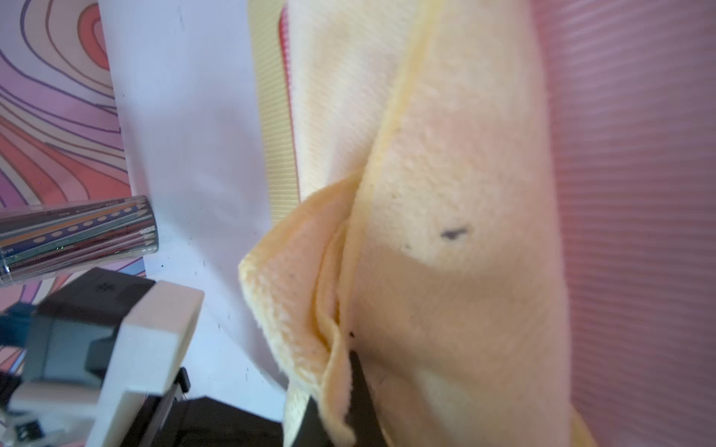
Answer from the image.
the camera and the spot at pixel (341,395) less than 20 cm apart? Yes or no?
Yes.
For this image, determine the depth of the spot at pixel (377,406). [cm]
Maybe 8.4 cm.
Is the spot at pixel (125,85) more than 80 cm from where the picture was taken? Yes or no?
No.
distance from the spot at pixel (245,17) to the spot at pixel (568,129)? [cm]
Roughly 16.1 cm in a straight line.
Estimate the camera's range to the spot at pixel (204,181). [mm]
211 mm.
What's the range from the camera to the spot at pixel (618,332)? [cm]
That's 6.4 cm.
